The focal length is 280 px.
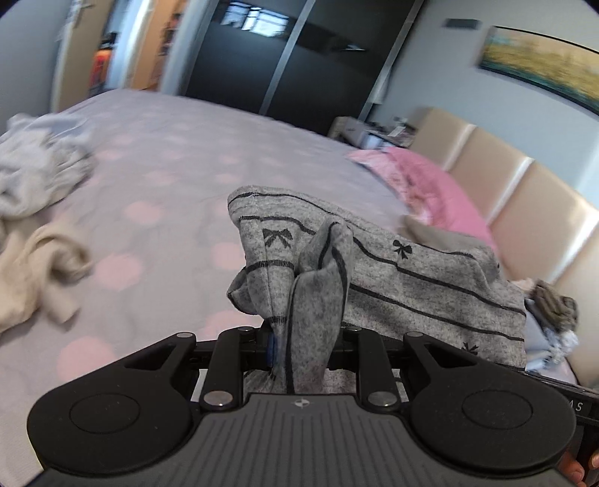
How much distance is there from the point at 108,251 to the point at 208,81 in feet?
6.831

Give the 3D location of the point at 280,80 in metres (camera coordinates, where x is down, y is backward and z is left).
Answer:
(-1.436, -1.999, 0.172)

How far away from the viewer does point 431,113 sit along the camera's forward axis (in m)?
1.546

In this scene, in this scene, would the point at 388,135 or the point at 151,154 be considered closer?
the point at 151,154

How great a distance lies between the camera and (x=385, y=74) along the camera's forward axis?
212.9 centimetres

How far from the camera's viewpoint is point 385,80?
215.5 centimetres

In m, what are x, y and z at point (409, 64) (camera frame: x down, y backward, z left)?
(-1.701, -1.950, -0.965)

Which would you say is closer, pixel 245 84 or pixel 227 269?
pixel 227 269

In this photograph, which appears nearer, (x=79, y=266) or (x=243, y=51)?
(x=79, y=266)

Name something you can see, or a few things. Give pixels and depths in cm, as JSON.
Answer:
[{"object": "spotted bed", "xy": [180, 180], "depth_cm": 59.0}, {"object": "grey striped garment", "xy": [412, 274], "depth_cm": 15.7}]

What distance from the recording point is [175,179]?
0.582 m

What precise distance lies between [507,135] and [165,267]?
5.902ft

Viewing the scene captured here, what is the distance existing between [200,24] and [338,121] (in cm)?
143.9

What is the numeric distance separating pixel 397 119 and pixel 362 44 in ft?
2.611

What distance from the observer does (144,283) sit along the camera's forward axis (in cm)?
34.7

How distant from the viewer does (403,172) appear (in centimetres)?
121.1

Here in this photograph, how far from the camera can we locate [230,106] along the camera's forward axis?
79.80 inches

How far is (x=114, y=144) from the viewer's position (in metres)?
0.601
